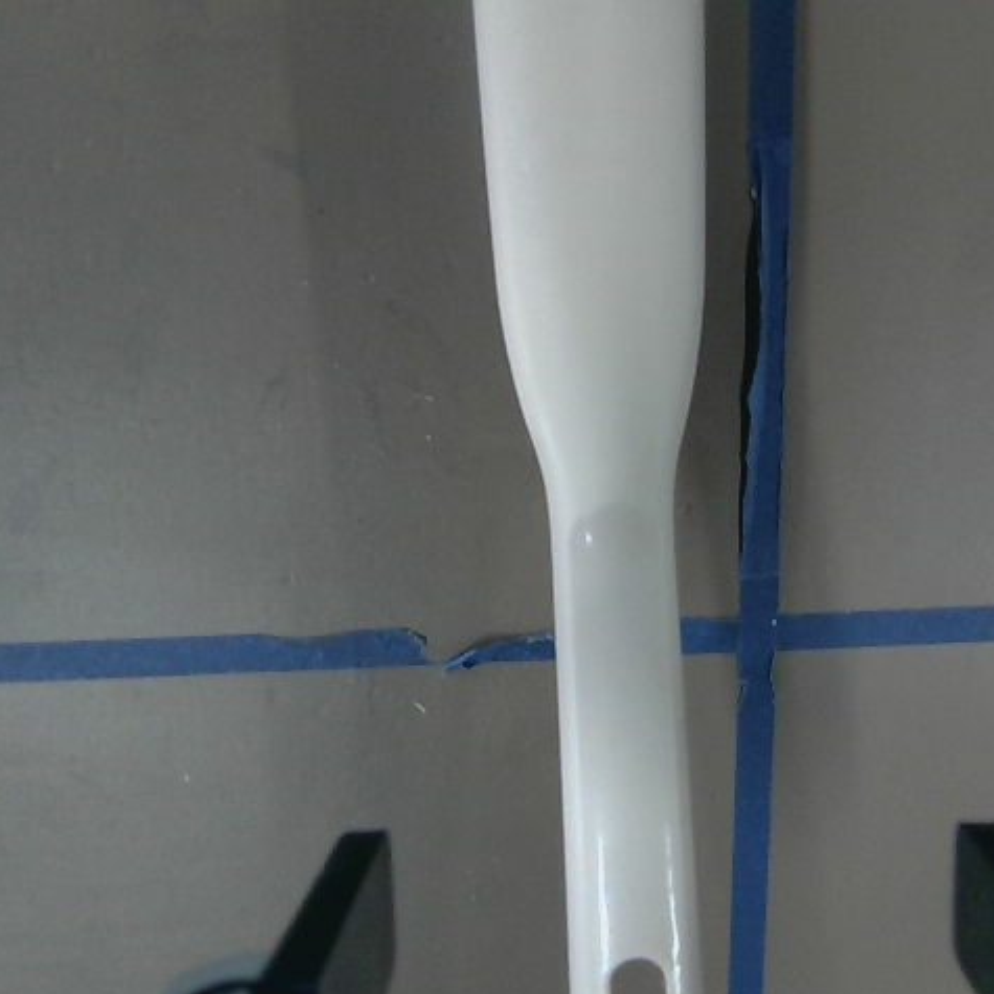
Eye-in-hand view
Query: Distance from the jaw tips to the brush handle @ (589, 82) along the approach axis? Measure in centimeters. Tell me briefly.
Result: About 1.3 cm along the axis.
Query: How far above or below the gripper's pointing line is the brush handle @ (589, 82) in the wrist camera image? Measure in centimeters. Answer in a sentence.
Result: It's 12.8 cm up.
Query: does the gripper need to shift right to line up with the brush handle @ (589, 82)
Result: No
